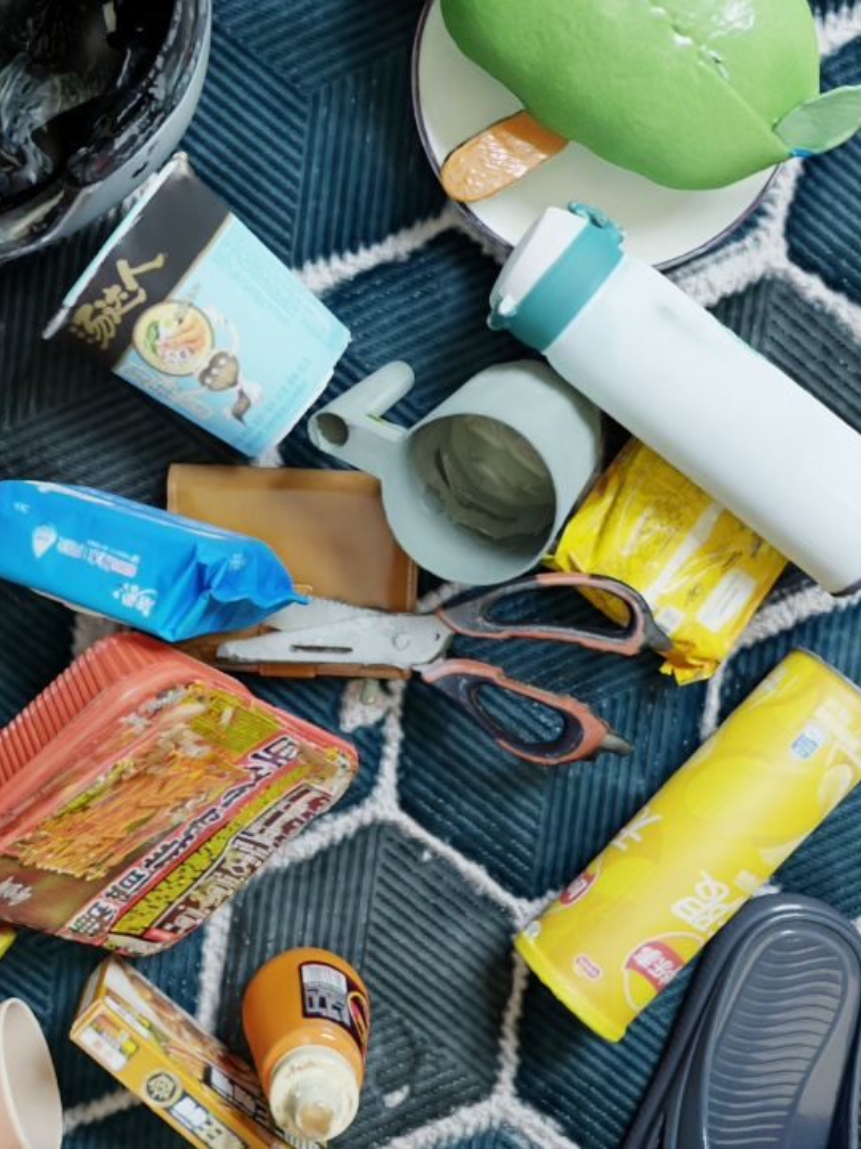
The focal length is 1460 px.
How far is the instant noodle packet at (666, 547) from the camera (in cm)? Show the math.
Edge pixels: (582, 501), (743, 630)
Actual size ≈ 10.5 cm
Size in the image = √((743 - 582)² + (630 - 501)²) = 206 px
Distance from the camera = focal length × actual size / size in the image = 1460 × 10.5 / 206 = 74.4 cm
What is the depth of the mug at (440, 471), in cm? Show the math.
Edge pixels: (309, 438), (602, 438)
Actual size ≈ 14.1 cm
Size in the image = 602 - 309 = 293 px
Distance from the camera = focal length × actual size / size in the image = 1460 × 14.1 / 293 = 70.3 cm
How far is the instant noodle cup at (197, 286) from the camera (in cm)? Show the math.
Edge pixels: (109, 235), (323, 392)
Actual size ≈ 12.7 cm
Size in the image = √((323 - 109)² + (392 - 235)²) = 265 px
Distance from the camera = focal length × actual size / size in the image = 1460 × 12.7 / 265 = 70.0 cm
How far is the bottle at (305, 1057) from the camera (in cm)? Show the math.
Edge pixels: (305, 947), (305, 1141)
Actual size ≈ 9.4 cm
Size in the image = 1141 - 947 = 194 px
Distance from the camera = focal length × actual size / size in the image = 1460 × 9.4 / 194 = 70.7 cm
